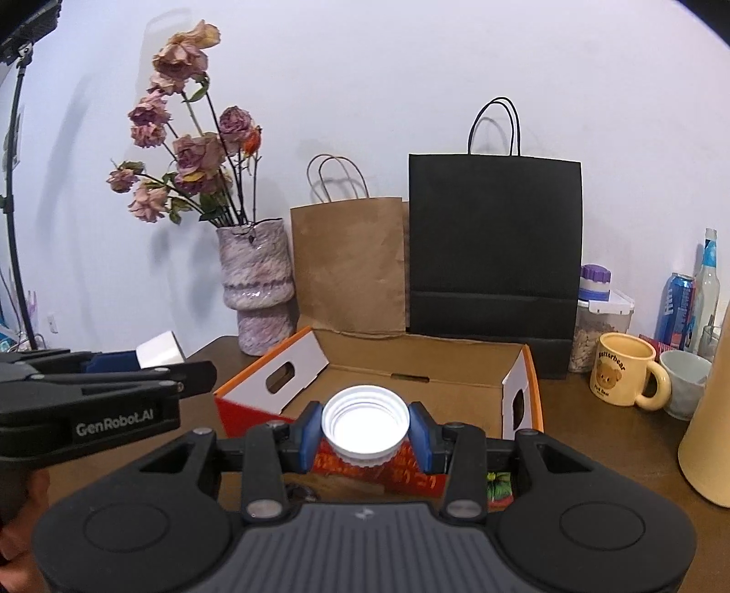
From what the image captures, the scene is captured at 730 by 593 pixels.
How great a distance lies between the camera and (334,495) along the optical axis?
29.3 cm

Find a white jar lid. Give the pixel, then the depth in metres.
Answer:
[365, 427], 0.138 metres

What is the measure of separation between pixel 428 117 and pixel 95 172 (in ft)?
3.15

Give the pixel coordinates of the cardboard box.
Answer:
(461, 361)

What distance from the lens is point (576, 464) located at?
69 millimetres

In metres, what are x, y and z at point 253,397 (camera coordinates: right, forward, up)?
(-0.136, 0.389, -0.083)

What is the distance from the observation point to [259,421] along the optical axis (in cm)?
32.0

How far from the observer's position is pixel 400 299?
54.1 centimetres

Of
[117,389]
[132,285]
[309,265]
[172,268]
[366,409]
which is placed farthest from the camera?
[132,285]

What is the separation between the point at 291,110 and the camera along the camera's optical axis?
53.5cm

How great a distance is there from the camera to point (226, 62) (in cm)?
51.4

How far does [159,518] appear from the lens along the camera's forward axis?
4.6 centimetres

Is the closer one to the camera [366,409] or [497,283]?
[366,409]

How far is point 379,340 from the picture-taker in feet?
1.64

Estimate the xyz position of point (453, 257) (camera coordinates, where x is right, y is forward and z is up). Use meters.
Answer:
(0.123, 0.459, 0.101)

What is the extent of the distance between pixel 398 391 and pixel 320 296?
0.728 ft

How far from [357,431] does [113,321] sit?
1105 millimetres

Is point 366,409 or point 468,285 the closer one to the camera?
point 366,409

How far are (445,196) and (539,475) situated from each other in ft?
1.43
